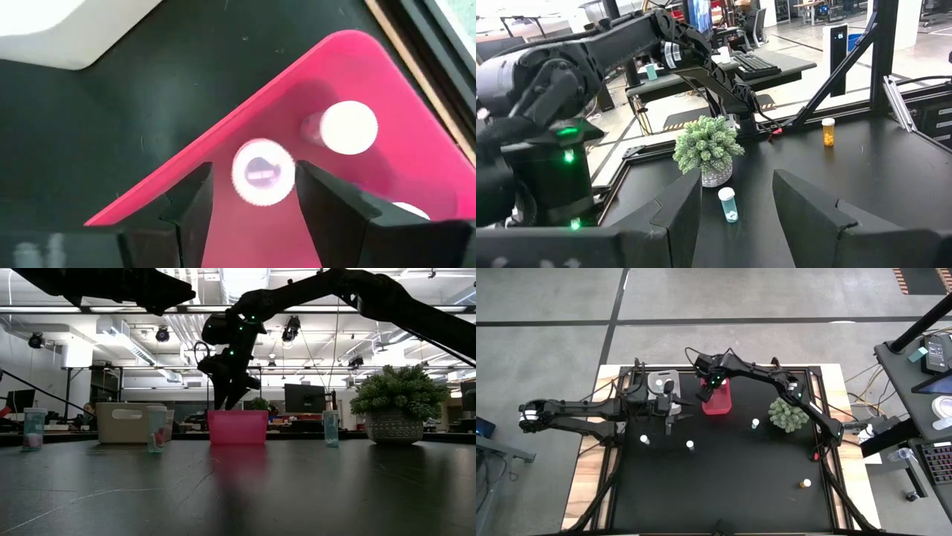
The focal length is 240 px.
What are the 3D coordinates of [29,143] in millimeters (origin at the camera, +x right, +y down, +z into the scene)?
(-157, 8, 182)

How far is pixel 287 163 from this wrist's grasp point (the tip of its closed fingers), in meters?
0.01

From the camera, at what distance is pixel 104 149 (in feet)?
0.59

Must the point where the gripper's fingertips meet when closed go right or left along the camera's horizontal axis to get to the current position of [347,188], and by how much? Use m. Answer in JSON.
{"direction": "right", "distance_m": 0.025}

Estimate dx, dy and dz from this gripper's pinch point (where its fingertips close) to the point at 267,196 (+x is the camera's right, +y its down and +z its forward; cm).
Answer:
(0.4, 1.1, 0.3)

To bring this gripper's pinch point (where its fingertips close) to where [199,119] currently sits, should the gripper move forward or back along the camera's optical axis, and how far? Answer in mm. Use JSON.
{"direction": "forward", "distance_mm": 67}

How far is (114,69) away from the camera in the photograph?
0.18 metres

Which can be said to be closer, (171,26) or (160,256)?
(160,256)

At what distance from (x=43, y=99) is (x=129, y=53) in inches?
2.91

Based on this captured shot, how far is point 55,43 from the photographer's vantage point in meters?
0.14

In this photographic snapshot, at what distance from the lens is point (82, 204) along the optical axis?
0.598 ft

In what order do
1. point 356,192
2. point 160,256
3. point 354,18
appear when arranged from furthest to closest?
point 354,18
point 356,192
point 160,256

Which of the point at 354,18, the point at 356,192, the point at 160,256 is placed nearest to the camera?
the point at 160,256

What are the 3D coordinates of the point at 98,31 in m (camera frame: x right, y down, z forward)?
(-0.089, -0.065, 0.156)

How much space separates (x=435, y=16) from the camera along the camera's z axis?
0.16 meters

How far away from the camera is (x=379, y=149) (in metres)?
0.16

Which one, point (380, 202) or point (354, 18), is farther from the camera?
point (354, 18)

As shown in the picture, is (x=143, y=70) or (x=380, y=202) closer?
(x=380, y=202)

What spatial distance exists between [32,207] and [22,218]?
0.038 feet

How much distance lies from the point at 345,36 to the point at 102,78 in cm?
16.4

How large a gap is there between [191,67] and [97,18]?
0.209 feet

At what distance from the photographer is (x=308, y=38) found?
0.560 feet

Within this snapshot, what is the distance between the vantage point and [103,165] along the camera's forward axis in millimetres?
181

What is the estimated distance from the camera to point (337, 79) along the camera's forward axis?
15.8 centimetres

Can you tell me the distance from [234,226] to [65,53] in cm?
16.2

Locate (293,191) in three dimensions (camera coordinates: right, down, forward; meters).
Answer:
(0.041, 0.042, 0.172)

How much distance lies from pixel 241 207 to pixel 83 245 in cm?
14.8
